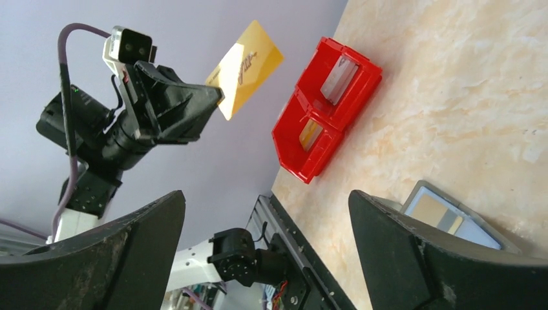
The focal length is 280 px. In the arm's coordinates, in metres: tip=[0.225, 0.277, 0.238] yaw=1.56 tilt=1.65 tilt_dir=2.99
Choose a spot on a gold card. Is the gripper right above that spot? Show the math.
Gold card: pixel (252, 59)
Where the gripper would land: (519, 285)
Error right in the image ~ 0.001 m
Error up in the image ~ 0.163 m
Image right, in the arm's axes = (cos(yaw), sin(yaw)) = (cos(1.56), sin(1.56)) = (0.011, 1.000)
Image up, in the arm's axes = (-sin(yaw), cos(yaw)) = (-1.000, 0.011)
Move = error right * image right + error up * image up = 0.001 * (0.011, 1.000) + 0.163 * (-1.000, 0.011) = (-0.163, 0.003) m
New position = tip + move = (0.225, 0.277) + (-0.163, 0.003) = (0.062, 0.280) m
Distance to move = sqrt((-0.163)**2 + 0.003**2) = 0.163 m
Lined up (within 0.02 m)? 0.163 >= 0.02, so no
